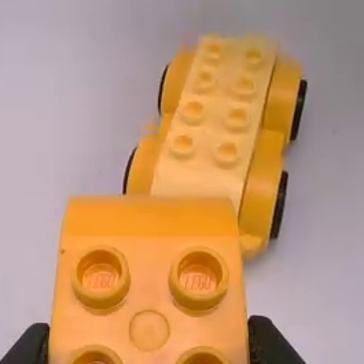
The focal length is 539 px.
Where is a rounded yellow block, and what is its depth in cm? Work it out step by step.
Position in the image: (149, 333)
Opposite edges: (50, 338), (248, 338)
Size in the image = 248 − 50 = 198 px
True size ≈ 3.2 cm
Depth = focal length × true size ÷ size in the image = 539 × 3.2 ÷ 198 = 8.7 cm
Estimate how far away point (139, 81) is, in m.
0.272
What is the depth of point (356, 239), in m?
0.213
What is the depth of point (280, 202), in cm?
19.7
